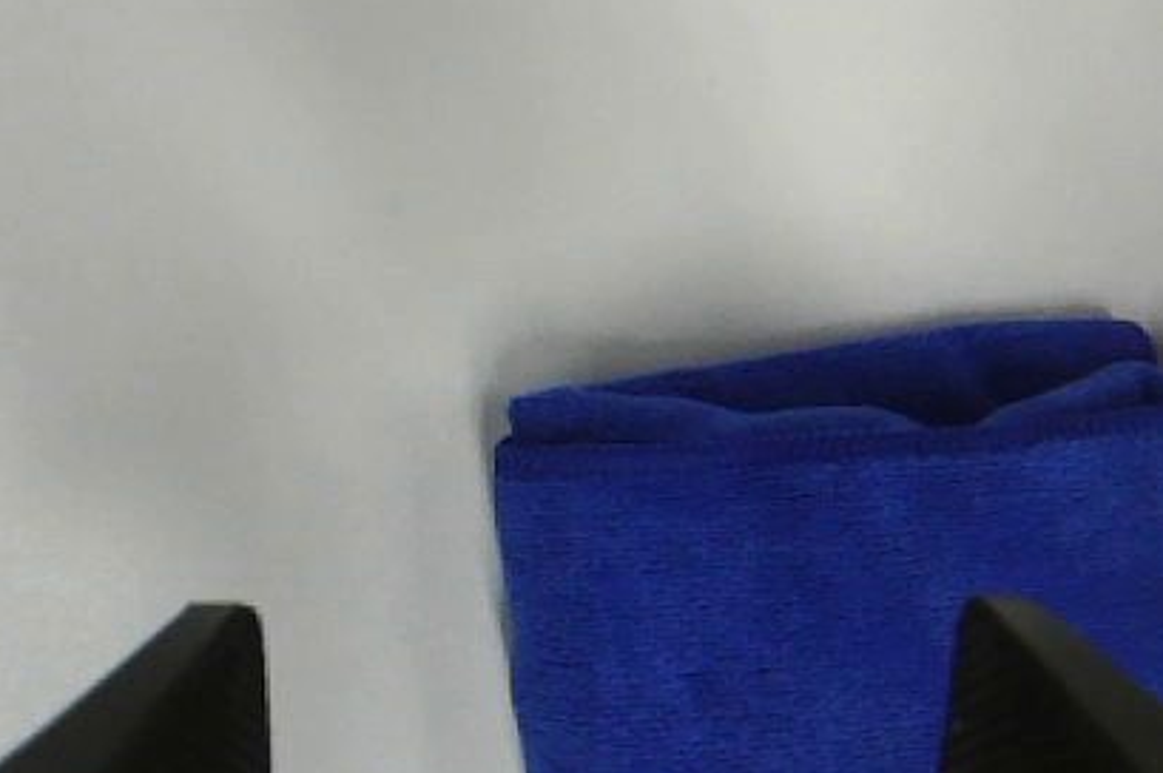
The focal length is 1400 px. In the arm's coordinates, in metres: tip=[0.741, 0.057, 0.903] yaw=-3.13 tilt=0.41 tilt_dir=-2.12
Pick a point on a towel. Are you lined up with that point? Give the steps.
Towel: at (925, 635)
Going straight down, the gripper lands at: (397, 471)
Gap right in the image ≈ 0.094 m
Gap up in the image ≈ -0.026 m
Image right, in the arm's axes = (cos(yaw), sin(yaw)) = (cos(-3.13), sin(-3.13)) = (-1.000, -0.012)
Image up, in the arm's axes = (-sin(yaw), cos(yaw)) = (0.012, -1.000)
Move = gap right · image right + gap up · image up = 0.094 · (-1.000, -0.012) + (-0.026) · (0.012, -1.000) = (-0.094, 0.025) m
Target = tip + move = (0.741, 0.057) + (-0.094, 0.025) = (0.647, 0.082) m
Length of the move = √((-0.094)² + 0.025²) = 0.097 m
Lined up (within 0.02 m)? 0.097 ≥ 0.02, so no
